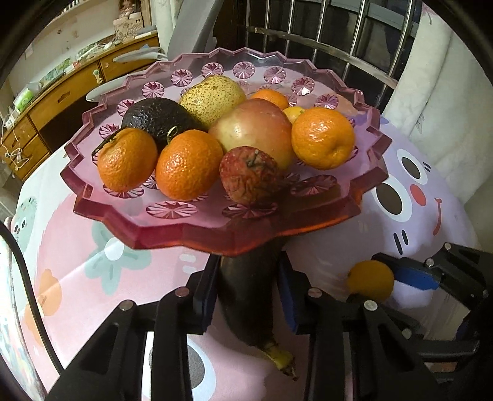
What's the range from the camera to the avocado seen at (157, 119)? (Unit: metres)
Its depth is about 0.111 metres.

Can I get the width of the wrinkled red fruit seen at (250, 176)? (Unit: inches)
Best guess: 1.2 inches.

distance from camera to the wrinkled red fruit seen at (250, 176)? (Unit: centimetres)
Roughly 8.7 centimetres.

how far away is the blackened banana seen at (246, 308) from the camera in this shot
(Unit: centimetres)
About 9.4 centimetres.

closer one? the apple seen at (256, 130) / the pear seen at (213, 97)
Should be the apple.

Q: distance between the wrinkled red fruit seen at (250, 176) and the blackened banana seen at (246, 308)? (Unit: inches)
approx 2.8 inches

